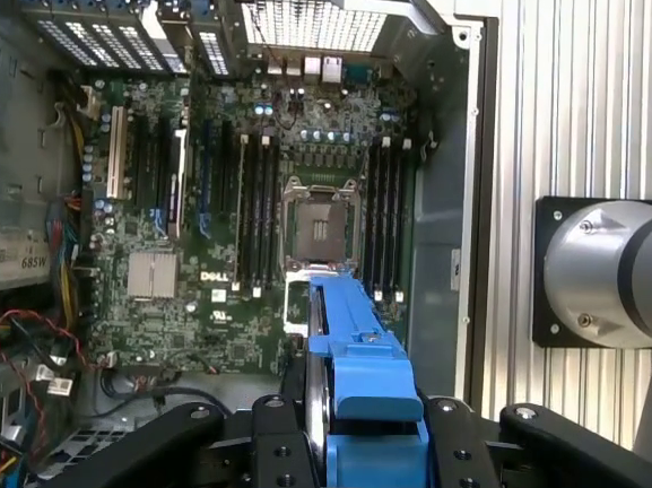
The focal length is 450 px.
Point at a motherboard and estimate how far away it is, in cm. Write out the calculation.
Position in the image: (226, 189)
Edges: (83, 220), (410, 220)
Apparent span = 410 - 83 = 327 px
True span ≈ 31.5 cm
Depth = focal length * true span / apparent span = 450 * 31.5 / 327 = 43.3 cm
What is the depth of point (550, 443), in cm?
10.0
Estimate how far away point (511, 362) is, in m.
0.480
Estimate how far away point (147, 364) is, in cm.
43.2
